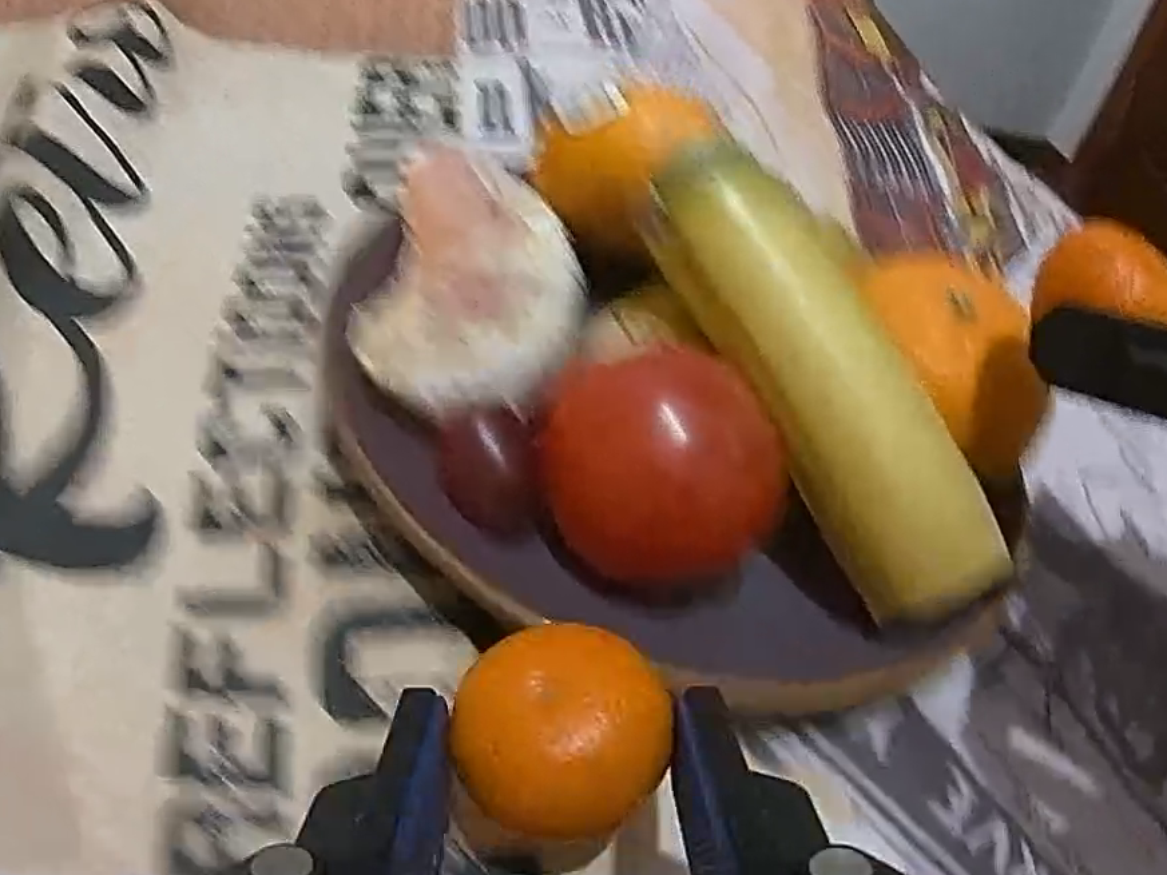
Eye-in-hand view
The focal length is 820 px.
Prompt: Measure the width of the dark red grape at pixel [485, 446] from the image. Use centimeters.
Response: 2.0 centimeters.

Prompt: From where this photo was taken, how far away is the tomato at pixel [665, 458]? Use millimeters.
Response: 146 millimeters.

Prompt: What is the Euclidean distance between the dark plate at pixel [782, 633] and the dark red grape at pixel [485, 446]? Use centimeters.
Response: 7.3 centimeters.

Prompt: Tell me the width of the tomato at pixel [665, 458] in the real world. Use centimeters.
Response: 4.6 centimeters.

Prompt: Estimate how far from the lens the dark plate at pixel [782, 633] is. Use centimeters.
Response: 16.8 centimeters.

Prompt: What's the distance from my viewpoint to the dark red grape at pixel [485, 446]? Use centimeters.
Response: 16.2 centimeters.

